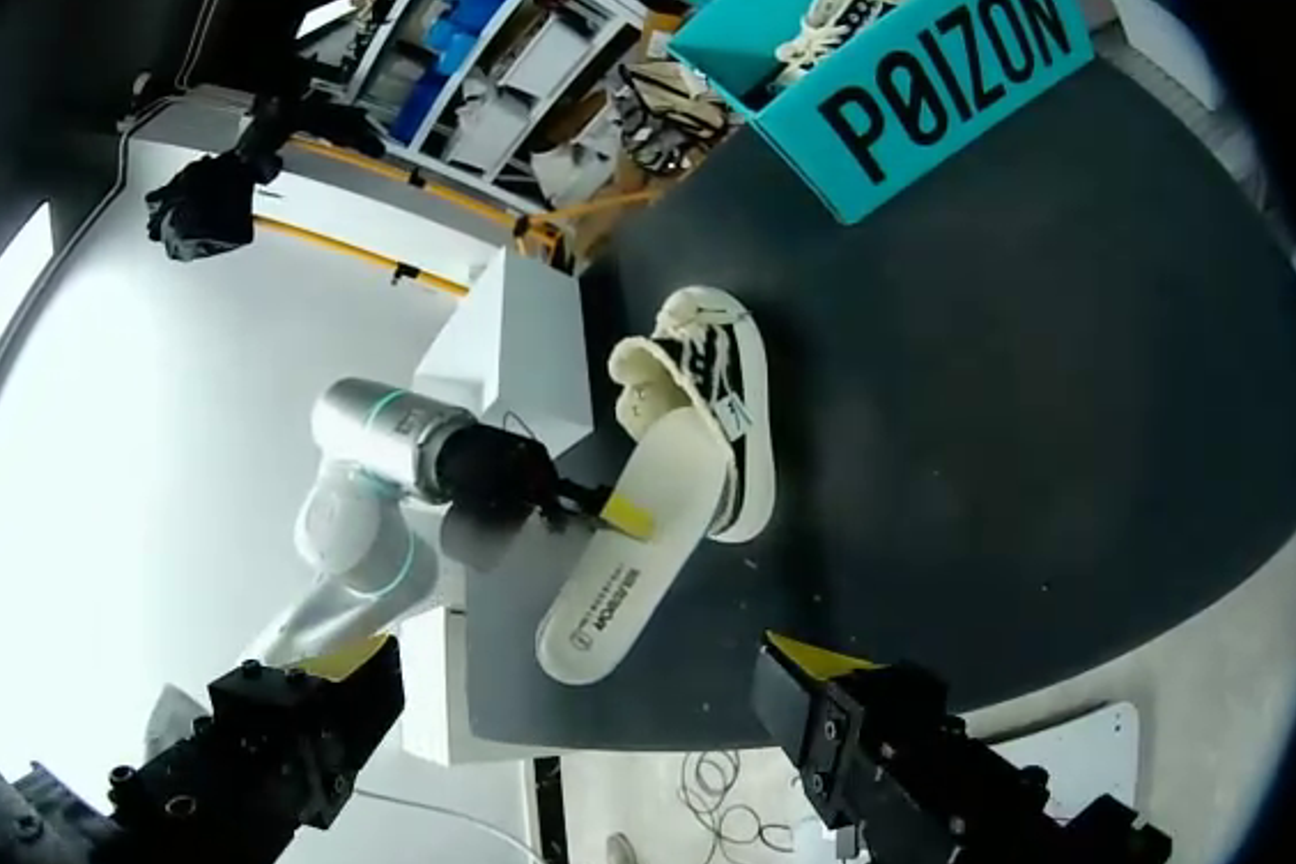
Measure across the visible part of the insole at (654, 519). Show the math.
Actual size ≈ 21.5 cm
Opposite edges: (567, 683), (705, 425)
Size in pixels = √((705 - 567)² + (683 - 425)²) = 293 px
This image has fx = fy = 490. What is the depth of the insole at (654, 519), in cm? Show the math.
Distance = focal length × actual size / size in pixels = 490 × 21.5 / 293 = 36.0 cm
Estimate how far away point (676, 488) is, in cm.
36.0
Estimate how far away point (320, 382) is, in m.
1.600
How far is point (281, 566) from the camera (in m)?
1.337
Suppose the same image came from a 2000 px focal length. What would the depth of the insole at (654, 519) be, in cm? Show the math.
Distance = focal length × actual size / size in pixels = 2000 × 21.5 / 293 = 146.8 cm
